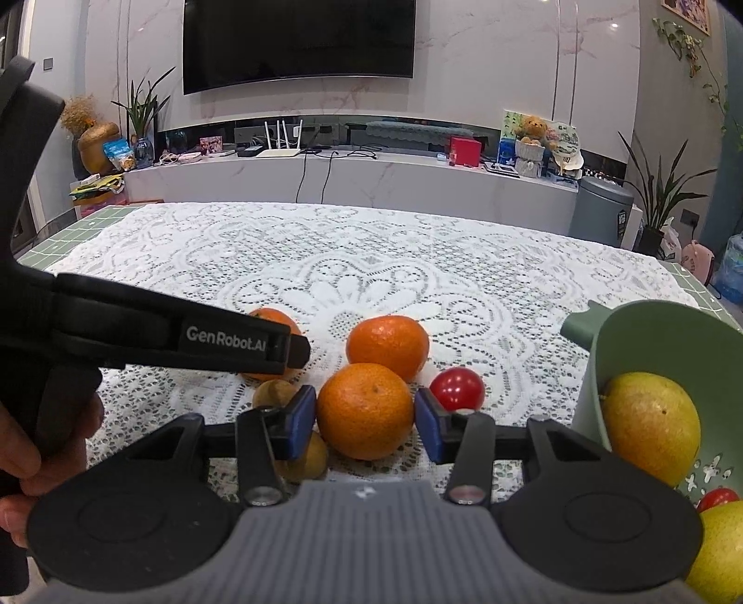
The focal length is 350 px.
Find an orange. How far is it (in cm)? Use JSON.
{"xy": [365, 405], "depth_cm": 13.7}
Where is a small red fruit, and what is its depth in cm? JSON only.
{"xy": [458, 386], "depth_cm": 17.4}
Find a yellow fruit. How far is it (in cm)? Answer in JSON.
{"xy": [651, 418], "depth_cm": 11.0}
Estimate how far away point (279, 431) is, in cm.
9.7
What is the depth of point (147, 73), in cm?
141.3
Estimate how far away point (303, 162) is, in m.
1.443
